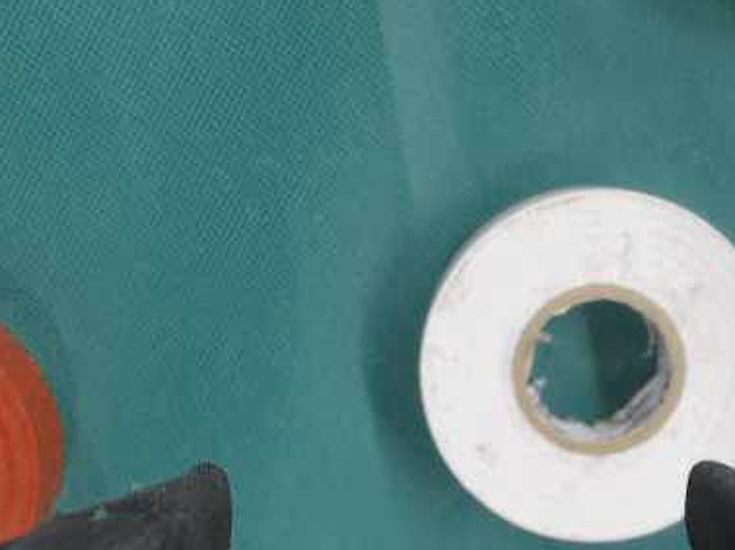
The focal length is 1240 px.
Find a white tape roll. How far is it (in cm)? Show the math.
Location: (566, 479)
Endpoints: (597, 189), (597, 541)
Size in the image = 541 - 189 = 352 px
Physical size ~ 7.6 cm
Depth = focal length * physical size / size in the image = 1240 * 7.6 / 352 = 26.8 cm
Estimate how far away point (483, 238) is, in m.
0.255
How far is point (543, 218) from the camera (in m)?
0.254
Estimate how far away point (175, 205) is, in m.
0.271
